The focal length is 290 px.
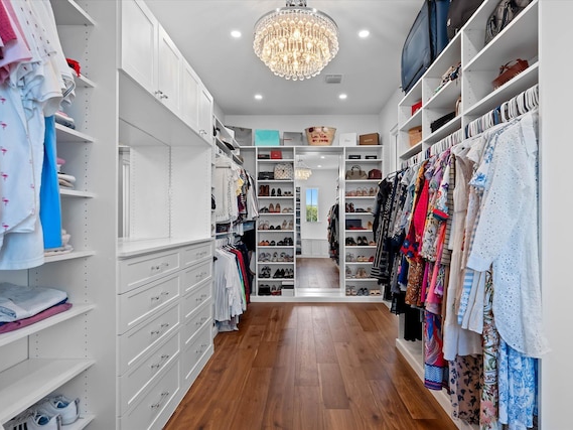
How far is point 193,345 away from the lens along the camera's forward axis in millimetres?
2250

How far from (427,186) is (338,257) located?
3192 millimetres

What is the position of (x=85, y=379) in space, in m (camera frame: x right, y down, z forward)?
(-0.92, 0.75, 1.37)

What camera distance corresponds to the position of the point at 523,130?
1.12 metres

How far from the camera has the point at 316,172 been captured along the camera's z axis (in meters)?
5.50

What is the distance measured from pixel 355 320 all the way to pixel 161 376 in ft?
7.81

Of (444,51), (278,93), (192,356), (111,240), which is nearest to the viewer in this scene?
(111,240)

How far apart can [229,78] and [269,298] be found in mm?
3090

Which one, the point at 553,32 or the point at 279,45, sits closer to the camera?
the point at 553,32

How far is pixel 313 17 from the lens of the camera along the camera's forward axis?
200 centimetres

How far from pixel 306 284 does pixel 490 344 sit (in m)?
3.82

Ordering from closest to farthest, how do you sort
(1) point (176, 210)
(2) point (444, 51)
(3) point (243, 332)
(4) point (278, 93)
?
(2) point (444, 51) → (1) point (176, 210) → (3) point (243, 332) → (4) point (278, 93)

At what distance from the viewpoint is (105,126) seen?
1401 millimetres

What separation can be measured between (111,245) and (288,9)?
1852 mm

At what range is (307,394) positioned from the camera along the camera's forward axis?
2.00 meters

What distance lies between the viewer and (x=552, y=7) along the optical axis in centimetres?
109

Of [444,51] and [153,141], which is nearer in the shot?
[444,51]

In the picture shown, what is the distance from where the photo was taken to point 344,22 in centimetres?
251

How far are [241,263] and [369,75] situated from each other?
8.85 ft

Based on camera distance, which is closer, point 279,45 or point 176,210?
point 279,45

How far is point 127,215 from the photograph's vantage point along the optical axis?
8.12ft

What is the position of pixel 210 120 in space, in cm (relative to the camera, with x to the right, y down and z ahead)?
(-70, -88, 273)

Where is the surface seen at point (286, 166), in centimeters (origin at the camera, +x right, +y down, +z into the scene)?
(1, -77, 462)
